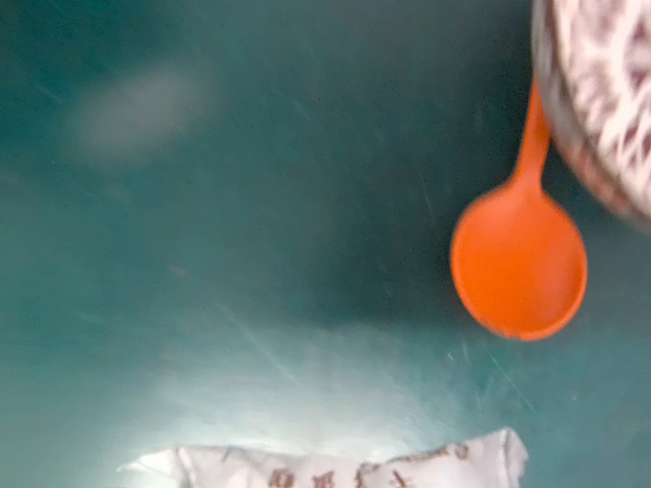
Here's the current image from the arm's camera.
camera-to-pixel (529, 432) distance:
15.4 centimetres.
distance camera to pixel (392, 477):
7.0 centimetres.
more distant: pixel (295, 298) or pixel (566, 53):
Pixel (295, 298).
